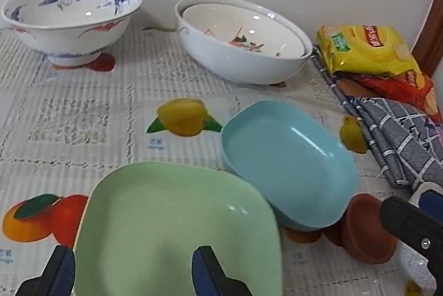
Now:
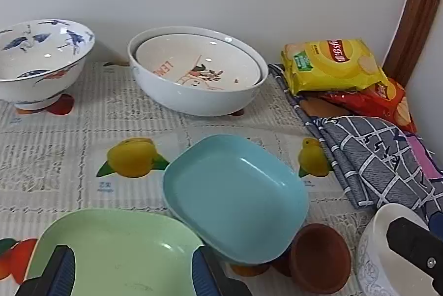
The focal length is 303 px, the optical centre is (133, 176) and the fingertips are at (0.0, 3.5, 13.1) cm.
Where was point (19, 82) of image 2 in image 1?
[63, 30]
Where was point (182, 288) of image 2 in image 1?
[245, 250]
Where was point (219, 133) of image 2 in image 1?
[269, 99]
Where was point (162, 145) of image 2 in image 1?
[211, 106]
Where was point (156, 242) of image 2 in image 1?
[215, 201]
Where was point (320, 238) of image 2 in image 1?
[370, 209]
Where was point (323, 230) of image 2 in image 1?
[372, 202]
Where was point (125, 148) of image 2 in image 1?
[175, 107]
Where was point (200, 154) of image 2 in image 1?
[252, 119]
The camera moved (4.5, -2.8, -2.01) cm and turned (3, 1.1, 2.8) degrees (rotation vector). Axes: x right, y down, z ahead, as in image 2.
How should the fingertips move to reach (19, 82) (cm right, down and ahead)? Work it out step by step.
Match in image 1: (63, 30)
Lens distortion: too large to triangulate
Depth ≈ 31.2 cm
Right of the camera ≈ -12.8 cm
Down from the camera ≈ -10.7 cm
Offset = (right, down, depth) − fingertips = (-12.8, -10.7, 31.2) − (0.0, 3.5, 13.1) = (-12.8, -14.2, 18.1) cm
Between the fingers? no
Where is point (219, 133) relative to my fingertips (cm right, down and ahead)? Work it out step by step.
Match in image 1: (269, 99)
Lens distortion: too large to triangulate
Depth ≈ 33.4 cm
Right of the camera ≈ 9.8 cm
Down from the camera ≈ -4.9 cm
Offset = (right, down, depth) − fingertips = (9.8, -4.9, 33.4) − (0.0, 3.5, 13.1) = (9.8, -8.4, 20.3) cm
Between the fingers? no
